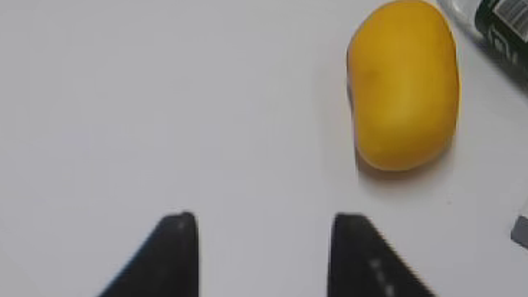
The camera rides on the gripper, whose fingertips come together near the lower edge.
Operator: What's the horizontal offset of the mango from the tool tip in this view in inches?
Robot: right by 3.3
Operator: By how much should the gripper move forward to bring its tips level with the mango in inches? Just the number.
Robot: 10.4
